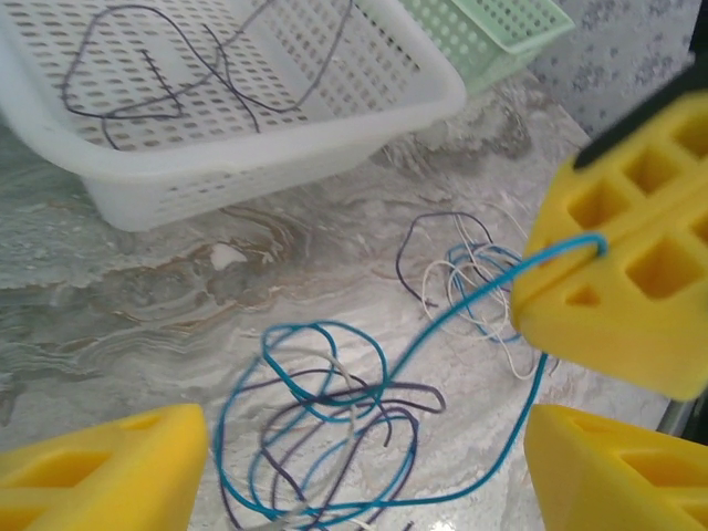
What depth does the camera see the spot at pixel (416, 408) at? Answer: About 28.0 cm
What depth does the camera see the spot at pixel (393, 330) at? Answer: About 30.4 cm
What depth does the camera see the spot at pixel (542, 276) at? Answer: About 9.4 cm
